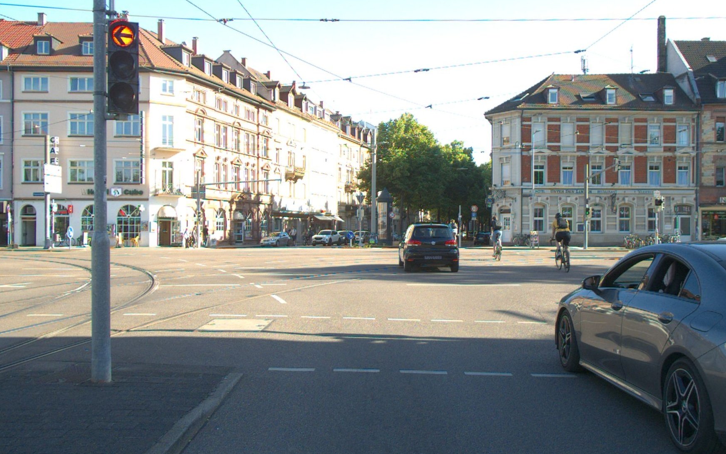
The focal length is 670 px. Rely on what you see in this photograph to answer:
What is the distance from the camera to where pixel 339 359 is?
24.6 ft

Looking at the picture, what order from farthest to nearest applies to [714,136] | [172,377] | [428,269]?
[714,136] > [428,269] > [172,377]

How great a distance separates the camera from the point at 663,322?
16.8 ft

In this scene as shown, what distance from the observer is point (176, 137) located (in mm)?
58749

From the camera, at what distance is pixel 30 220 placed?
5819 cm

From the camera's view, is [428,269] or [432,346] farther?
[428,269]

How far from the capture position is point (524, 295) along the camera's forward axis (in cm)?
1457

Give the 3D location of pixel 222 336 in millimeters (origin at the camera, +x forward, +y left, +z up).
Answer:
(8624, 1785, -1328)

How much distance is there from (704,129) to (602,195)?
10373 mm

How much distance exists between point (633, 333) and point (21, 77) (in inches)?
2444

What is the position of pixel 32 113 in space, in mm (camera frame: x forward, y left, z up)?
(57683, 27914, 9170)

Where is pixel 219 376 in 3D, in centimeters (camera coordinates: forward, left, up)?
(673, 143, -141)

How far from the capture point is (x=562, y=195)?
189 feet

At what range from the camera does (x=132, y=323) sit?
985 cm

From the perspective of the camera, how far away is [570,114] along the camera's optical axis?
57.5 meters

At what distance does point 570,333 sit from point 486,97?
16394 millimetres

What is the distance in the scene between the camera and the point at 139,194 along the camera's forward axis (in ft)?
189

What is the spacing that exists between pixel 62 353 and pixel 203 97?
57.7 m

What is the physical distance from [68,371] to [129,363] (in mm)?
596

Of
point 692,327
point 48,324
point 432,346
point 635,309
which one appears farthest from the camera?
point 48,324

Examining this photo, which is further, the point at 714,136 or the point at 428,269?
the point at 714,136

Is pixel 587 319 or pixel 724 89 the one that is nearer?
pixel 587 319

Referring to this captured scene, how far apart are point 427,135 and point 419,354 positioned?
6294 cm
